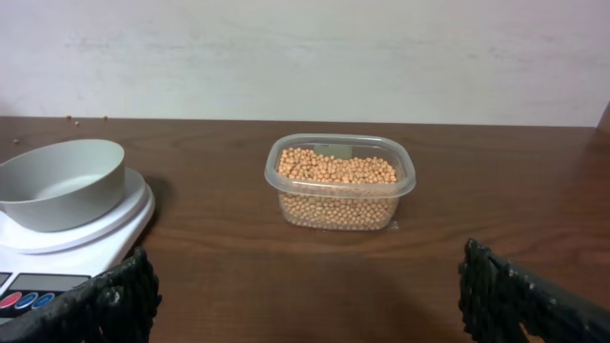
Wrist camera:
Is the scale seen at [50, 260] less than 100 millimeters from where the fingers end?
no
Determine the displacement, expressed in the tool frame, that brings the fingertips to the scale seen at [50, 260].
left 235 millimeters, down 124 millimeters and forward 150 millimeters
